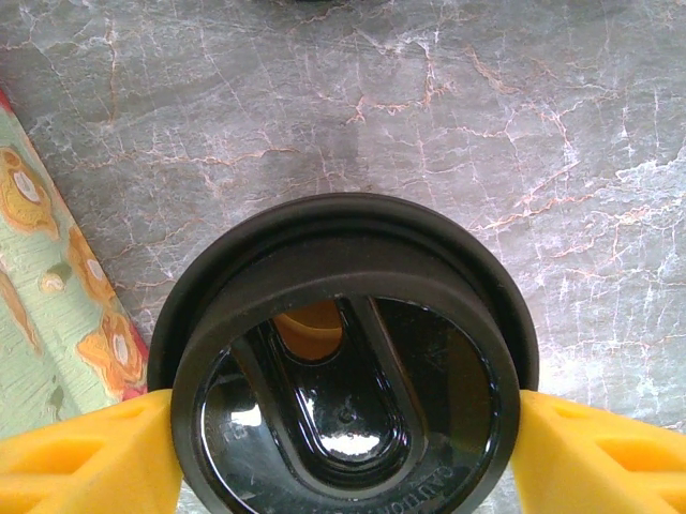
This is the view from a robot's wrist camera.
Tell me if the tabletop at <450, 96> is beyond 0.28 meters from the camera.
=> No
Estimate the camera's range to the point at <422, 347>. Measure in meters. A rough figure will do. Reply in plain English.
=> The point at <422, 347> sits 0.09 meters from the camera.
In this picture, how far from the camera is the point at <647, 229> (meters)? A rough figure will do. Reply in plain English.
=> The point at <647, 229> lies at roughly 0.21 meters from the camera.
